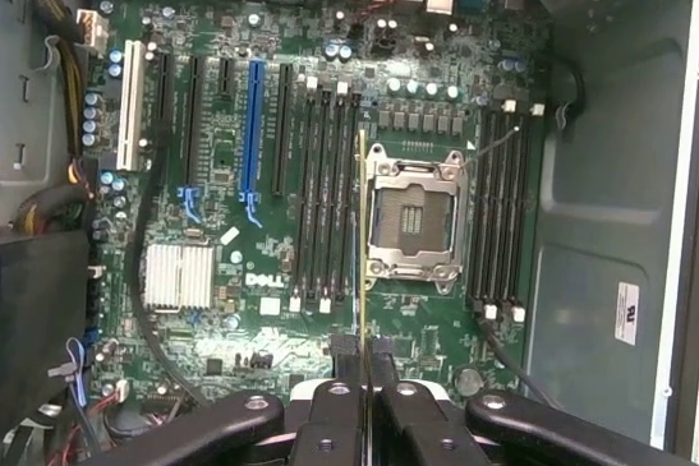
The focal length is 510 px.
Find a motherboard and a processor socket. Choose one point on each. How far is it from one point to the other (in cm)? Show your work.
Motherboard: pixel (271, 92), depth: about 35.0 cm
Processor socket: pixel (415, 197), depth: about 35.5 cm
Gap in the image plane: about 12.4 cm
Depth gap = 35.5 - 35.0 = 0.5 cm
Distance = sqrt(gap in the image plane^2 + depth gap^2) = sqrt(12.4^2 + 0.5^2) = 12.4 cm
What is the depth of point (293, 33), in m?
0.35
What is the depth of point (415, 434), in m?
0.09
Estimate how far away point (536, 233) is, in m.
0.36
